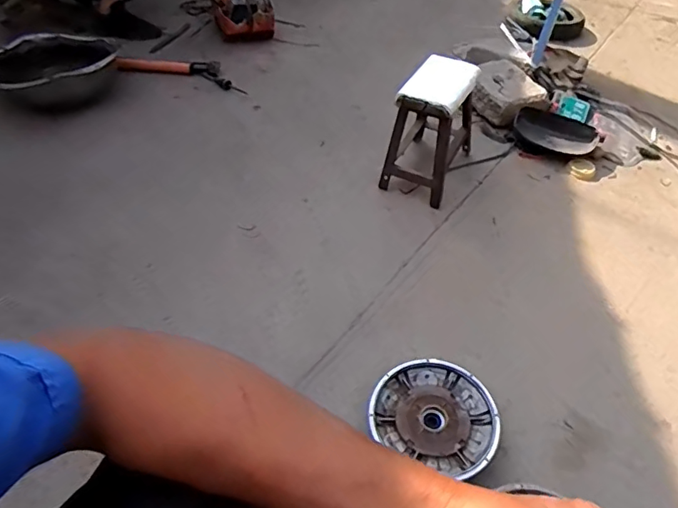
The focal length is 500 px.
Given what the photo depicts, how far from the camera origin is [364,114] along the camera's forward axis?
54.82 inches

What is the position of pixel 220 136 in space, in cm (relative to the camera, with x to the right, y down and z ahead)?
(-30.1, -30.2, 130.4)

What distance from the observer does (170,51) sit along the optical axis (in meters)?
1.630

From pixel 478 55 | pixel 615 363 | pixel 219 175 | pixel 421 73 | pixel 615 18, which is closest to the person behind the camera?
pixel 615 363

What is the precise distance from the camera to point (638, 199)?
46.58 inches

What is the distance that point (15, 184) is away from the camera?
4.499 ft

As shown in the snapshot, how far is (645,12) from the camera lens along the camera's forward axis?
195.2cm

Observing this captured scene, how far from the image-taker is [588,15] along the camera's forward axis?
1.912 metres

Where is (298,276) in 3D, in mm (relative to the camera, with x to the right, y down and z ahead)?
(-81, 46, 1030)

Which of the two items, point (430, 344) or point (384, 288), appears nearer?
point (430, 344)

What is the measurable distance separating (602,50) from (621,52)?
0.075m

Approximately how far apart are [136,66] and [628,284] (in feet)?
4.616

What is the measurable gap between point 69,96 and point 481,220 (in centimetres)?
109.4

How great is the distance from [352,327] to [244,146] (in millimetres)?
616

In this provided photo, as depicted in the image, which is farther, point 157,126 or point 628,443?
point 157,126

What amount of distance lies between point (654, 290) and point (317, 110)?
962 millimetres

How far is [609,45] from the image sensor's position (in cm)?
173.9

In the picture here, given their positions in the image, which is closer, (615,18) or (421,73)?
(421,73)

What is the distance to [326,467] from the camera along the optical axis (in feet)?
0.927

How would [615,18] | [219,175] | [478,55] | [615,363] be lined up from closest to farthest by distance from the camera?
[615,363]
[219,175]
[478,55]
[615,18]

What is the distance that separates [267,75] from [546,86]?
0.854 metres

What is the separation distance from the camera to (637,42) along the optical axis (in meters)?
1.772

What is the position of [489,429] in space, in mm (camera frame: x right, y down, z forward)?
(239, 278, 767)
